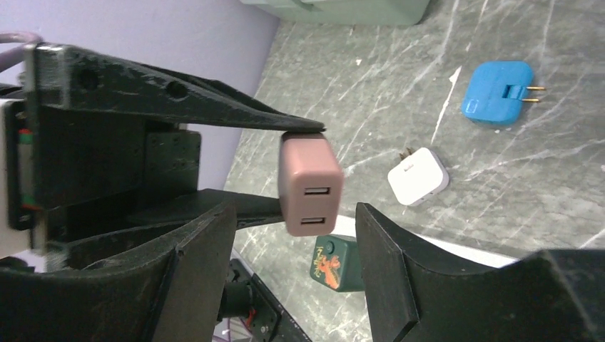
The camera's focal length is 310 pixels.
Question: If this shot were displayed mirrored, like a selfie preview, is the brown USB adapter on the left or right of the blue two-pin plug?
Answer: Right

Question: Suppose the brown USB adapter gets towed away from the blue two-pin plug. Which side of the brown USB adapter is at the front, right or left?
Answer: Left

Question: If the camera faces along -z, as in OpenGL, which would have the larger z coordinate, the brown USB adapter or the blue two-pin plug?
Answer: The brown USB adapter

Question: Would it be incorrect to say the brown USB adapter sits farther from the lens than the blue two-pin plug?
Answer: Yes

